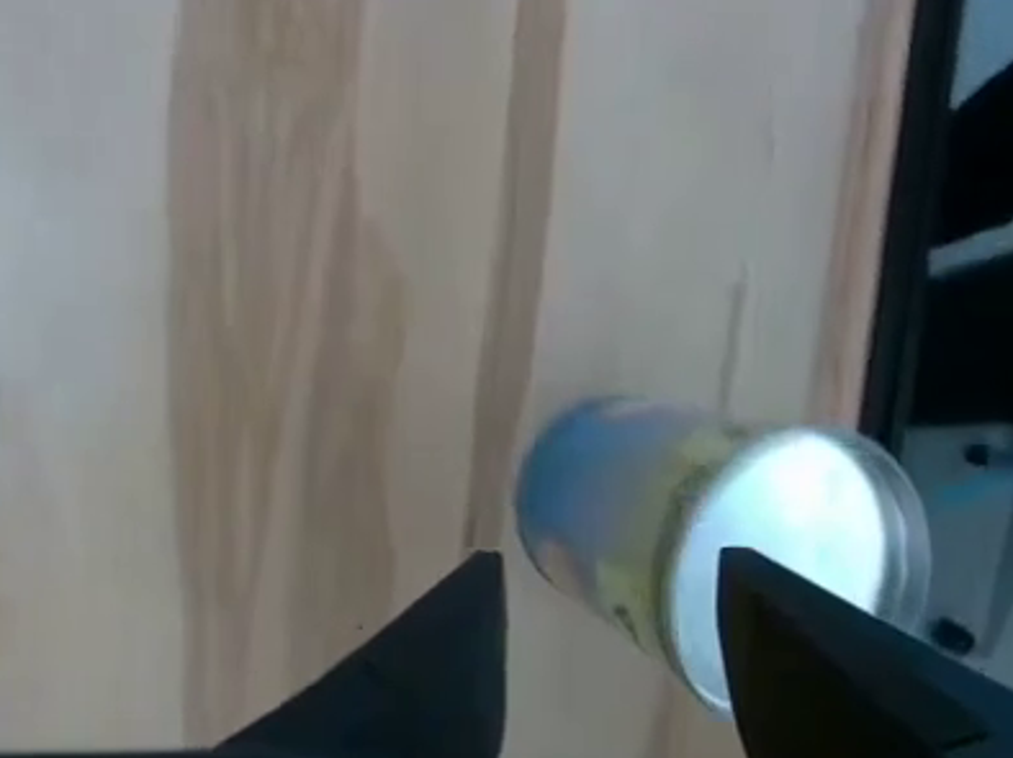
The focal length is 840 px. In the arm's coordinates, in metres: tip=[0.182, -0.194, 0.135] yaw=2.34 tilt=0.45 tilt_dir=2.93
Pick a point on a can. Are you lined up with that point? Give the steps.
Can: at (656, 484)
Going straight down, the gripper lands at: (385, 463)
Offset right in the image ~ 0.047 m
Offset up in the image ~ 0.001 m
Image right, in the arm's axes = (cos(yaw), sin(yaw)) = (cos(2.34), sin(2.34)) = (-0.696, 0.718)
Image up, in the arm's axes = (-sin(yaw), cos(yaw)) = (-0.718, -0.696)
Move = offset right * image right + offset up * image up = 0.047 * (-0.696, 0.718) + 0.001 * (-0.718, -0.696) = (-0.033, 0.033) m
New position = tip + move = (0.182, -0.194) + (-0.033, 0.033) = (0.149, -0.161) m
Distance to move = sqrt((-0.033)**2 + 0.033**2) = 0.047 m
Lined up (within 0.02 m)? 0.047 >= 0.02, so no
